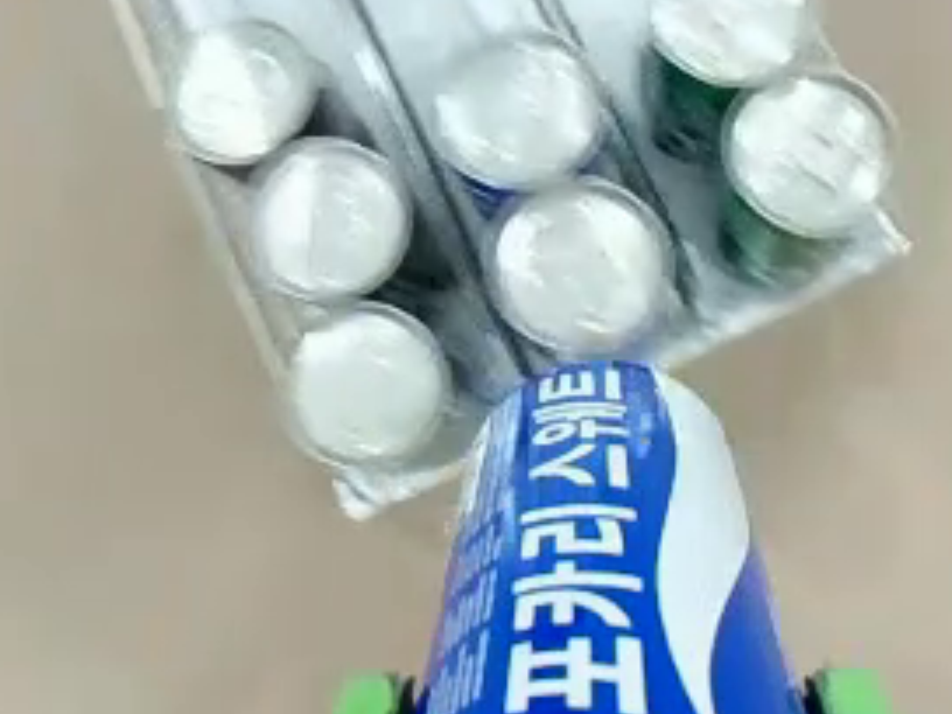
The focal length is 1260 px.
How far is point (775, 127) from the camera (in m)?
0.370
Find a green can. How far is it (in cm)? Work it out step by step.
Position in the image: (810, 138)
Opposite edges: (726, 180), (887, 180)
Apparent span = 887 - 726 = 161 px
Physical span: about 4.9 cm
Depth = focal length * physical span / apparent span = 1260 * 4.9 / 161 = 38.3 cm
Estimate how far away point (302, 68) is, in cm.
39.4
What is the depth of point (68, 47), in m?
0.525
